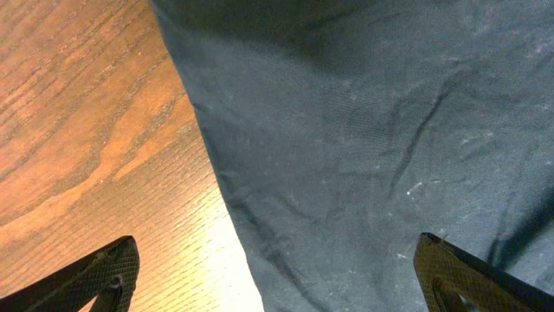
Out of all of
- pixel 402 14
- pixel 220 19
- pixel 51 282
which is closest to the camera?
pixel 51 282

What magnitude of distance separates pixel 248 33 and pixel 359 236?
0.160 m

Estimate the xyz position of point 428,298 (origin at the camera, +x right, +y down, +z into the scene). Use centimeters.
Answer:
(4.7, 4.4, 8.5)

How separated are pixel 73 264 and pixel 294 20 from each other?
0.509 feet

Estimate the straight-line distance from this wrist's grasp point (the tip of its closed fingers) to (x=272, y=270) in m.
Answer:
0.145

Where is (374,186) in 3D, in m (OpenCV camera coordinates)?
(0.067, 0.022, 0.189)

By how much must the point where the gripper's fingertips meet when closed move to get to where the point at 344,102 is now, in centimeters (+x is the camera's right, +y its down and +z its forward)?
(4.3, -6.7, 7.9)

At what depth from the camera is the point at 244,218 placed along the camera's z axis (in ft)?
0.708

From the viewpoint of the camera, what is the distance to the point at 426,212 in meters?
0.185

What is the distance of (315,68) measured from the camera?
0.560 ft

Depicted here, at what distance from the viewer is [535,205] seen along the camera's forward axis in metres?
0.169

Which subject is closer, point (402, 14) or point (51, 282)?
point (51, 282)

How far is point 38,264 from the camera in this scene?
23.2 cm

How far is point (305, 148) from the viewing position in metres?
0.192

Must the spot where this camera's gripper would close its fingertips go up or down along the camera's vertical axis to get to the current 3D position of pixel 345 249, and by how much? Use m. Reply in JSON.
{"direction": "down", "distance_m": 0.037}

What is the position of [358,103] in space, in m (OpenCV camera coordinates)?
(0.052, -0.031, 0.171)

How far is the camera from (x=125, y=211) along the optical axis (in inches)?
8.57

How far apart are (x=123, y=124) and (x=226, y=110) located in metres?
0.076

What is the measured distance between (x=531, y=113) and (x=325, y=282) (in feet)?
0.582

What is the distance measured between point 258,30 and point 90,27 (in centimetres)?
11.2

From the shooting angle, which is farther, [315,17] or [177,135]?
[177,135]

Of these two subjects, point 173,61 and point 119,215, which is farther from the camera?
point 119,215

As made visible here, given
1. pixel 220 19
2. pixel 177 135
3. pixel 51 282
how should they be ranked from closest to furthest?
1. pixel 51 282
2. pixel 220 19
3. pixel 177 135

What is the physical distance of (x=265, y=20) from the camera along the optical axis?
167 mm

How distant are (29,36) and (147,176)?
11.9 cm

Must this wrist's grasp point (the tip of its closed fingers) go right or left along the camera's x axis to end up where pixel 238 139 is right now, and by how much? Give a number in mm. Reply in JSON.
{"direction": "left", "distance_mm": 25}

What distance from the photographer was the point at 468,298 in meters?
0.067
